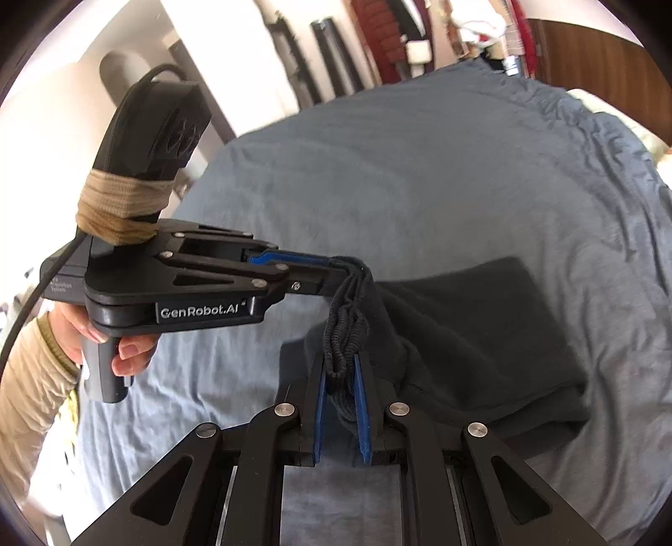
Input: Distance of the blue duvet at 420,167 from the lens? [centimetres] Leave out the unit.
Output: 43.5
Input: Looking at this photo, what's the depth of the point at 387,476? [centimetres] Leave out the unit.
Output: 18.0
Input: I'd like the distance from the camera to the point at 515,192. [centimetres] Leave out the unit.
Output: 32.5
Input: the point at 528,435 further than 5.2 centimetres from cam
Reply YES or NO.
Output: YES.
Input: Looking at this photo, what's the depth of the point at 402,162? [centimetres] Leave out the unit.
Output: 46.4
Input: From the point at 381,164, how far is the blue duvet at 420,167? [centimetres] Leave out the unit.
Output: 8.6
